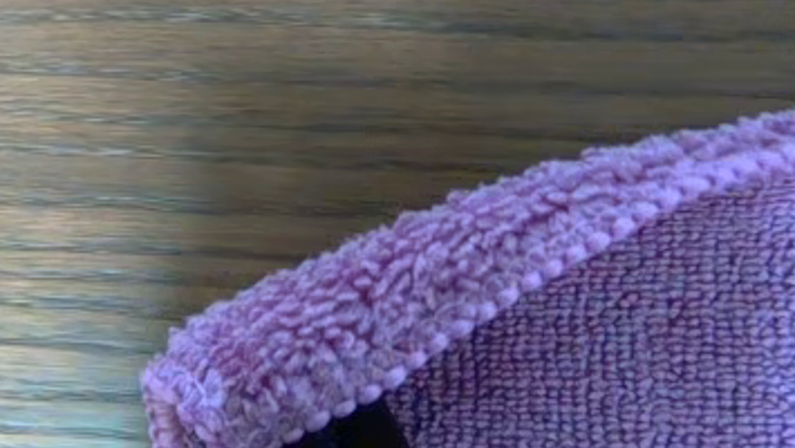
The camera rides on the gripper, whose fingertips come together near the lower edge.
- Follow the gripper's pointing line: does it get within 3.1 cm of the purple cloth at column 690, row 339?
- no
